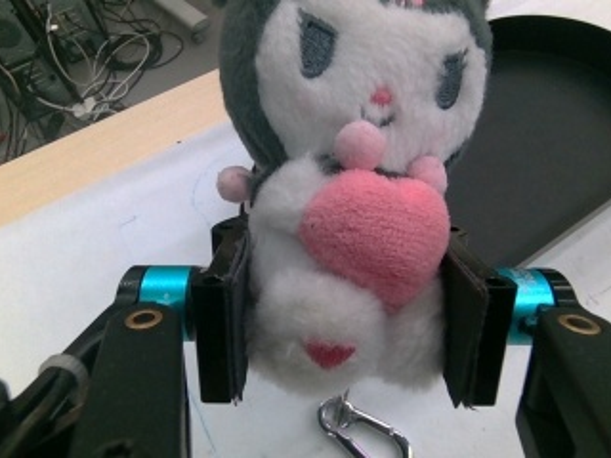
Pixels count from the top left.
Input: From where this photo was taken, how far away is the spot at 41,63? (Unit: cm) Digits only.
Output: 117.5
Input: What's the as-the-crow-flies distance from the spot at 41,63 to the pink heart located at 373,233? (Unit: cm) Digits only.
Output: 144.4
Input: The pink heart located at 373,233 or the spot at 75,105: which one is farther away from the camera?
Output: spot at 75,105
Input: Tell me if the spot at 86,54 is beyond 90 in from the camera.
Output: nope
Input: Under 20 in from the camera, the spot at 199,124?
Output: yep
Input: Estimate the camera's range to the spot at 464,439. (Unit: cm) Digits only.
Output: 19.8
